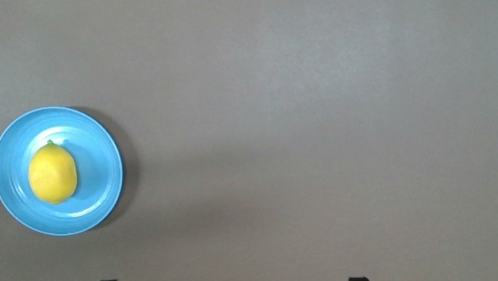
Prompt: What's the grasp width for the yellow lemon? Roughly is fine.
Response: About 0.08 meters.

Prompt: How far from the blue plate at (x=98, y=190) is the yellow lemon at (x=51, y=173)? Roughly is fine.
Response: About 0.08 meters.

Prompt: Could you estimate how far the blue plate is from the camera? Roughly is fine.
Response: About 0.60 meters.

